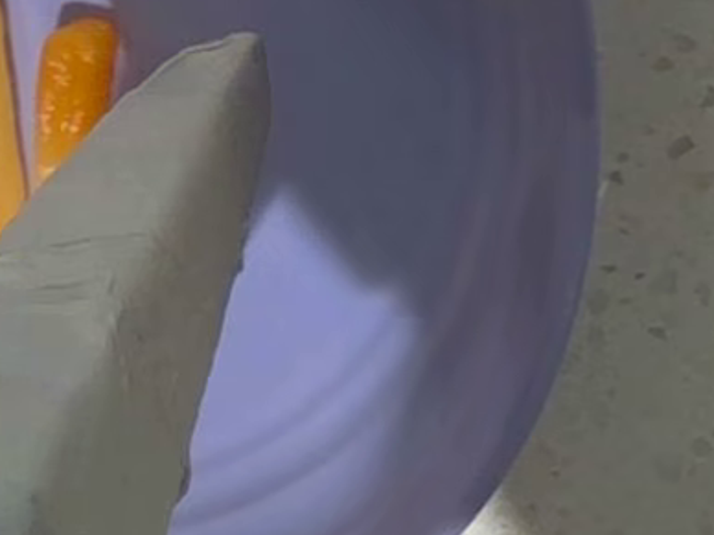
Find the depth of point [284, 190]. A rough figure will do. Write numbers in words. -> Seventeen centimetres.
In this picture, how far from the camera is point [711, 337]? A rough figure will do. Write numbers in words. -> Sixteen centimetres.
How far is point [694, 396] from where the picture was taken? A rough figure will do. Write numbers in words. -> Seventeen centimetres.
